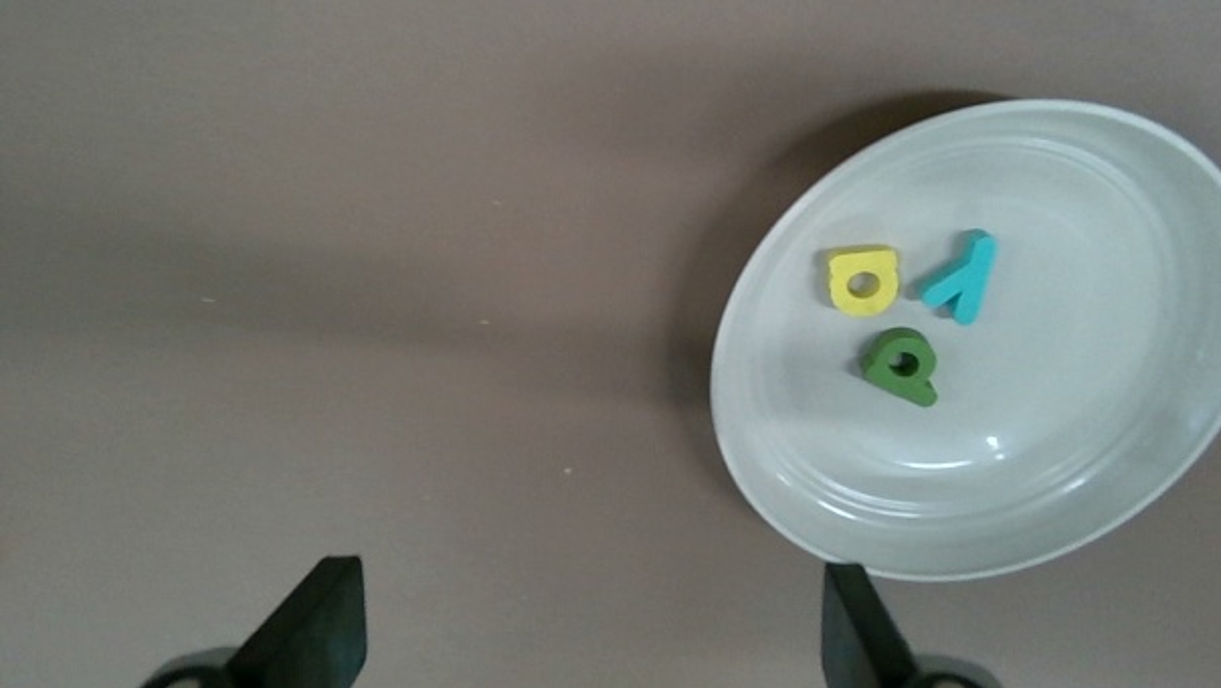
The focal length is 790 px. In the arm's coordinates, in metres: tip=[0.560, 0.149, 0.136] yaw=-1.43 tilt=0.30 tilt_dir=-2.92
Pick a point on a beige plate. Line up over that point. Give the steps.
Beige plate: pixel (1133, 476)
Where the gripper would land: (608, 304)
Error right in the picture ≈ 0.210 m
Error up in the picture ≈ -0.074 m
Picture right, in the arm's axes = (cos(yaw), sin(yaw)) = (cos(-1.43), sin(-1.43)) = (0.140, -0.990)
Picture up, in the arm's axes = (-sin(yaw), cos(yaw)) = (0.990, 0.140)
Move = error right × picture right + error up × picture up = 0.210 × (0.140, -0.990) + (-0.074) × (0.990, 0.140) = (-0.044, -0.218) m
Target = tip + move = (0.560, 0.149) + (-0.044, -0.218) = (0.516, -0.069) m
Distance to move = √((-0.044)² + (-0.218)²) = 0.222 m
Lined up to begin with (within 0.02 m)? 0.222 ≥ 0.02, so no
